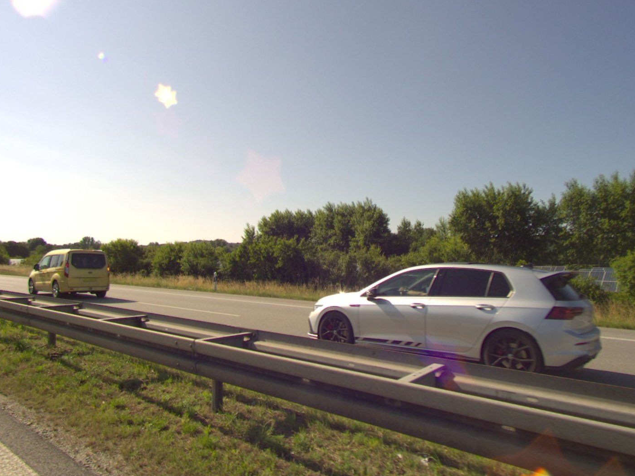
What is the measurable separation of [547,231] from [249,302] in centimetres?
6741

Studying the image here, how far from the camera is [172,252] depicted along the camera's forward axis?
141 ft

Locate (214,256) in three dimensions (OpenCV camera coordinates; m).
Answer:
(-9.84, 1.72, 42.42)

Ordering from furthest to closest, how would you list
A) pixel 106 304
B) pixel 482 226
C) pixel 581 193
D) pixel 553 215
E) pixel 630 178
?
pixel 482 226
pixel 553 215
pixel 581 193
pixel 630 178
pixel 106 304

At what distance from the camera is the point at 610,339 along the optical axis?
4920 mm

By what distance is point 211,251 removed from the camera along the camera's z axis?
137 ft

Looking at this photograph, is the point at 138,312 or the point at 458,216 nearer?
the point at 138,312

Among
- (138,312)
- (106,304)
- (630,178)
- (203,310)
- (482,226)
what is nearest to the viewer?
(138,312)

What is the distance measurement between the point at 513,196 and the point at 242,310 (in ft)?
221

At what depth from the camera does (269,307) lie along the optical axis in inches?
598

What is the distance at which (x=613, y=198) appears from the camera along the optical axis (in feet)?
206

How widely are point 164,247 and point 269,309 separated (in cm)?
3229

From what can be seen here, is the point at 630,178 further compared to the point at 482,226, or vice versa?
the point at 482,226

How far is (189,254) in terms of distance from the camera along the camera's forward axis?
132 ft

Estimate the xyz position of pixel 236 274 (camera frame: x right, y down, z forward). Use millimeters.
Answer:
(-6650, 2891, 36350)

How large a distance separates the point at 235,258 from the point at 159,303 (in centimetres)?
1962

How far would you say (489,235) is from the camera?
8042 cm

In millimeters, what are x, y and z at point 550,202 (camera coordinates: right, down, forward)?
(36838, -5466, 73931)

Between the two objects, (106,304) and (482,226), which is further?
(482,226)

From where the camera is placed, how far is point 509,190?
7197 centimetres

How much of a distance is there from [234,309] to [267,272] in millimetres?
19295

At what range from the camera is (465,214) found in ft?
251

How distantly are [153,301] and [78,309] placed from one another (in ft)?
12.6
